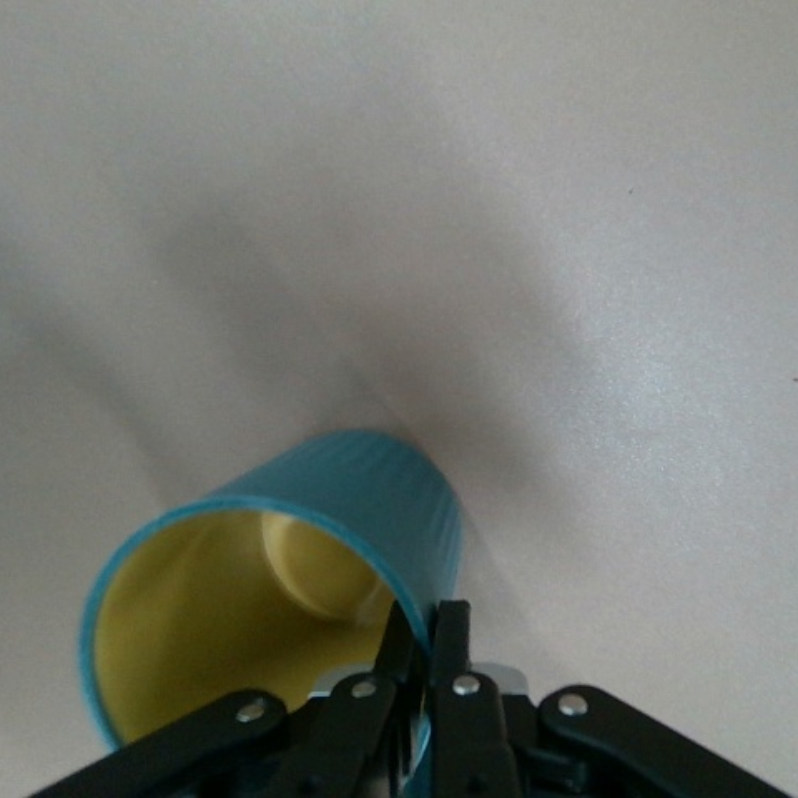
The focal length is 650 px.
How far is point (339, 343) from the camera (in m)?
0.218
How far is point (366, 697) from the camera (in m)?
0.115
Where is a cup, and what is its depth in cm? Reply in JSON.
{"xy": [263, 586], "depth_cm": 21.3}
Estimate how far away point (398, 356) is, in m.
0.217
